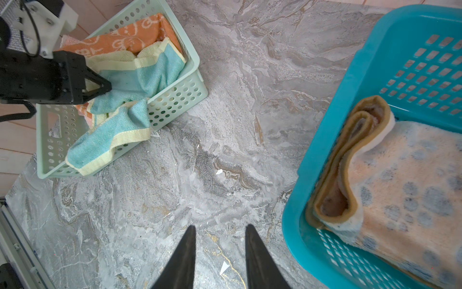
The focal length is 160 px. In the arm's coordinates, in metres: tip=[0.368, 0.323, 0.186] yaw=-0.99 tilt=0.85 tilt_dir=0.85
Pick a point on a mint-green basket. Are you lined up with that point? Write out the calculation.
Mint-green basket: at (186, 91)
Going straight down, the gripper lands at: (250, 214)
Gap right in the image: about -0.092 m
Gap up in the image: about 0.190 m
Image right, in the arm's axes = (cos(yaw), sin(yaw)) = (cos(-0.99), sin(-0.99)) = (0.549, -0.836)
Image up, in the arm's axes = (-sin(yaw), cos(yaw)) = (0.836, 0.549)
Move = gap right * image right + gap up * image up = -0.092 * (0.549, -0.836) + 0.190 * (0.836, 0.549) = (0.108, 0.181) m
Goal = tip + move = (0.368, 0.323) + (0.108, 0.181) = (0.476, 0.504) m
Length of the move = sqrt(0.108^2 + 0.181^2) = 0.211 m
Lined up (within 0.02 m)? 0.211 >= 0.02, so no
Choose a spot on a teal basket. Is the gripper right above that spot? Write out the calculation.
Teal basket: at (406, 66)
Going straight down, the gripper lands at: (250, 214)
Gap right in the image: about 0.207 m
Gap up in the image: about 0.161 m
Image right, in the arm's axes = (cos(yaw), sin(yaw)) = (cos(-0.99), sin(-0.99)) = (0.549, -0.836)
Image up, in the arm's axes = (-sin(yaw), cos(yaw)) = (0.836, 0.549)
Move = gap right * image right + gap up * image up = 0.207 * (0.549, -0.836) + 0.161 * (0.836, 0.549) = (0.248, -0.085) m
Goal = tip + move = (0.368, 0.323) + (0.248, -0.085) = (0.616, 0.238) m
Length of the move = sqrt(0.248^2 + (-0.085)^2) = 0.262 m
Lined up (within 0.02 m)? 0.262 >= 0.02, so no
